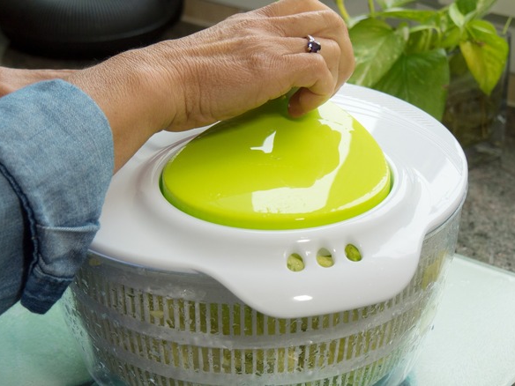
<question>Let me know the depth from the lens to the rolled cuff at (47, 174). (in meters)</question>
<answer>0.753 meters.</answer>
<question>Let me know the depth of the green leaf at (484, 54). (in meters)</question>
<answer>1.252 meters.</answer>
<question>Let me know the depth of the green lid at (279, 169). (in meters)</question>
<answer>0.857 meters.</answer>
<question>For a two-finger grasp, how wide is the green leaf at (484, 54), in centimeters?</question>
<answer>4.3 centimeters.</answer>
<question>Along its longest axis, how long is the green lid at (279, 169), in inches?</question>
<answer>5.8 inches.</answer>
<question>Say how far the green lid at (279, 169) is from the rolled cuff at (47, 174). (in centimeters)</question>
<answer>17.1 centimeters.</answer>
